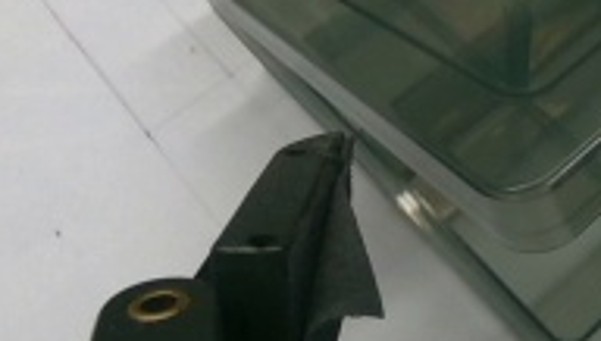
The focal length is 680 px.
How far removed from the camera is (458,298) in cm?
16.8

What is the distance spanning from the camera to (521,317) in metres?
0.161

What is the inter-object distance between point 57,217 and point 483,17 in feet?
0.450

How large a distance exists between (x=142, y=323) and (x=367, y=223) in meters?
0.118

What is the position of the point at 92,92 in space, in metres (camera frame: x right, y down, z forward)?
(-0.063, -0.025, 0.229)

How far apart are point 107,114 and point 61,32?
0.040 metres

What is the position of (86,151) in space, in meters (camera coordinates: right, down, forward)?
(-0.062, -0.006, 0.219)

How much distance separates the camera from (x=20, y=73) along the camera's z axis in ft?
0.786

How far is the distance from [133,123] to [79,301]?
2.16 inches

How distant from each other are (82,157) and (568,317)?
0.147m

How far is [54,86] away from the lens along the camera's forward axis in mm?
234

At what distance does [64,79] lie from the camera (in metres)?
0.234

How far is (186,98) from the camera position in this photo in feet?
0.715

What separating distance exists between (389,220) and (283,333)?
0.356ft

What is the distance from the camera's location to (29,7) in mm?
252

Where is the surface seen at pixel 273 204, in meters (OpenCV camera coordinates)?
(-0.003, 0.004, 0.088)

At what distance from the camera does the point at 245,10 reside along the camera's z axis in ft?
0.575

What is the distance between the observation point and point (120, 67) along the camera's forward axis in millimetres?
231
